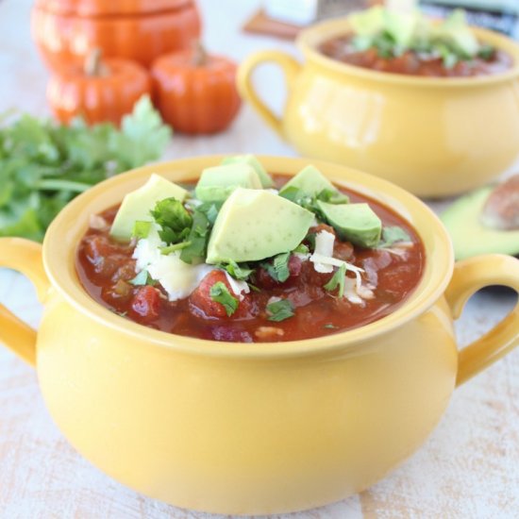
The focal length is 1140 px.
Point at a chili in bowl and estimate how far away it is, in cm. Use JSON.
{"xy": [255, 255], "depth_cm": 34.9}
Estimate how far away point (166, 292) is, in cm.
34.7
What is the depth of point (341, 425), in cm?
33.2
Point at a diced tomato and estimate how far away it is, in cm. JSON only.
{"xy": [215, 307], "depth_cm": 33.8}
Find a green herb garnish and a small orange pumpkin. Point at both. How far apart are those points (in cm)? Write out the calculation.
Green herb garnish: pixel (172, 220), depth ≈ 35.9 cm
Small orange pumpkin: pixel (97, 90), depth ≈ 63.3 cm
Difference in the image plane ≈ 10.3 cm
Depth difference = 63.3 - 35.9 = 27.4 cm
Total distance = √(difference in the image plane² + depth difference²) = √(10.3² + 27.4²) = 29.3 cm
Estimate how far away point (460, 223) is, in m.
0.507
